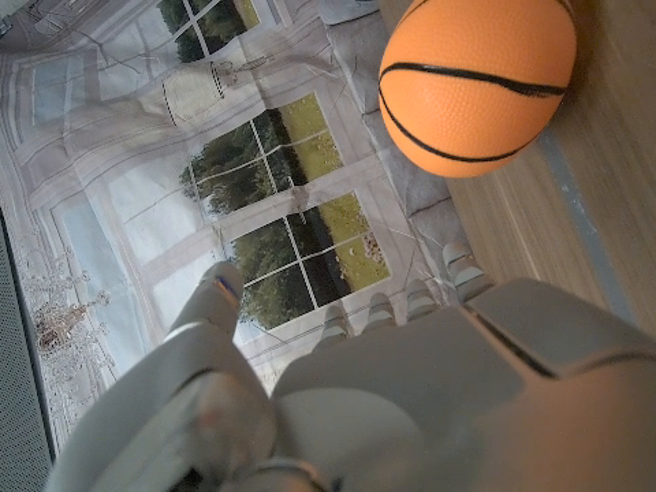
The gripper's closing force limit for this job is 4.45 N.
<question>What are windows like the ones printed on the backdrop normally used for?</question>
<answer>They are normally used to let light into a room and to see outside.</answer>
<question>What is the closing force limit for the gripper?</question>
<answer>The closing force limit is 4.45 N.</answer>
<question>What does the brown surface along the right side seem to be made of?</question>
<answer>It seems to be made of wood or a wood-look material.</answer>
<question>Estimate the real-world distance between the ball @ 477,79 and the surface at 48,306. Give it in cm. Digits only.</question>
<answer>78.3</answer>
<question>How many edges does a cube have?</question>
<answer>Twelve edges</answer>
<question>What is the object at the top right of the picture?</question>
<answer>It is an orange ball with black lines, like a basketball.</answer>
